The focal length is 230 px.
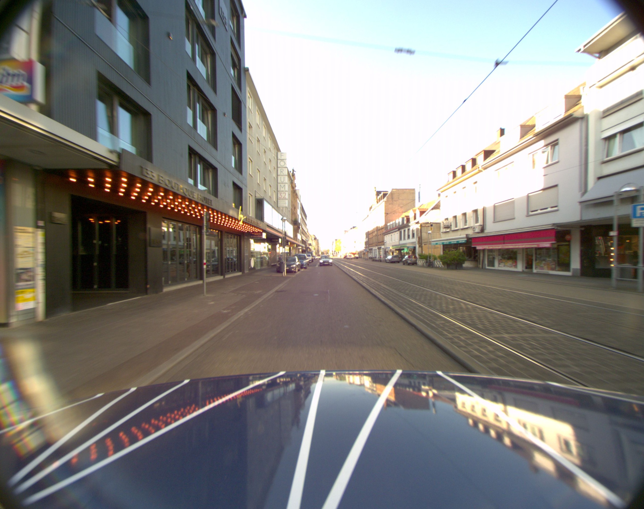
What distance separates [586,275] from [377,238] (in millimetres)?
55879

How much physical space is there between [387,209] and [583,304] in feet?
186

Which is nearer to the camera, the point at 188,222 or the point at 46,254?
the point at 46,254

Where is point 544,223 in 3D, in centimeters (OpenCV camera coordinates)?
(1664, -253, 1701)

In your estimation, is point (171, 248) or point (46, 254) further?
point (171, 248)

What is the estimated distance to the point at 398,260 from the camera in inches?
1643

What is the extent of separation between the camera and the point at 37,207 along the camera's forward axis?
505 centimetres

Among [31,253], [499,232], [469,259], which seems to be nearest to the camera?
[31,253]

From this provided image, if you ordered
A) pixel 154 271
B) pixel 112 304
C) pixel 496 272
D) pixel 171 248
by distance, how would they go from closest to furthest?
pixel 112 304
pixel 154 271
pixel 171 248
pixel 496 272

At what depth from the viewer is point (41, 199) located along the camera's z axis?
16.8 ft

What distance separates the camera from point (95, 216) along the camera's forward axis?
320 inches

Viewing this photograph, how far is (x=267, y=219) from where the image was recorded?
73.3 ft

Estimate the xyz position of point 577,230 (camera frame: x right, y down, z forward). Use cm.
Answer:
(1655, -175, 1474)

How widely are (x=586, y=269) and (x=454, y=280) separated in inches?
338

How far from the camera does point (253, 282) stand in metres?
13.8

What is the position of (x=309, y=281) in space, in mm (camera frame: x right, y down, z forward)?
(-892, 1549, 14226)

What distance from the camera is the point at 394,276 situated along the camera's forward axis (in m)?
16.2

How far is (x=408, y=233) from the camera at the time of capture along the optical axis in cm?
4475

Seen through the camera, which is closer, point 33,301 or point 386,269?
point 33,301

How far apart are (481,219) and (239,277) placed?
24.5 m

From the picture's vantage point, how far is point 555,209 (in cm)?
1646

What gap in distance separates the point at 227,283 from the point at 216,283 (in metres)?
0.59

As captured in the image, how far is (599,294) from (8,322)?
19.1 m
